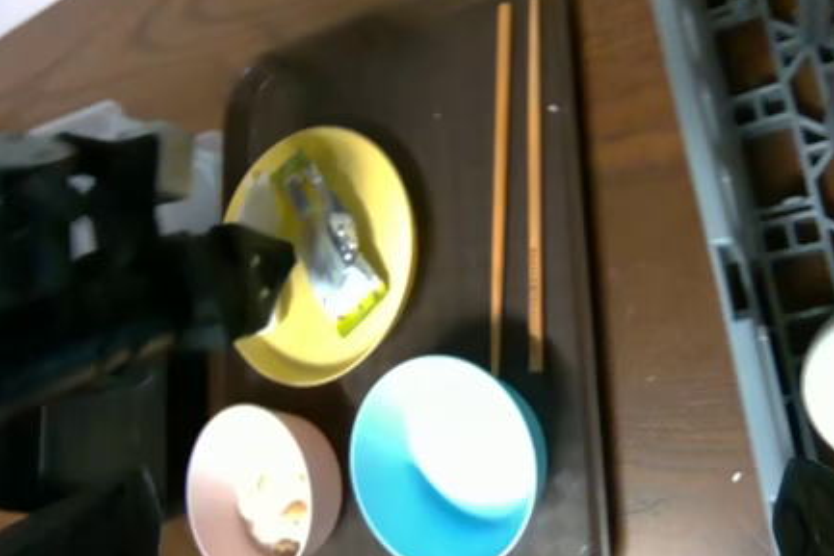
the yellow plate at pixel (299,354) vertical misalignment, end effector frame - 165 mm down
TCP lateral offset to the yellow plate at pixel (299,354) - 116 mm to the left
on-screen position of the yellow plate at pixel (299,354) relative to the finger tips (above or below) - above
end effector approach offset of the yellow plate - 326 mm
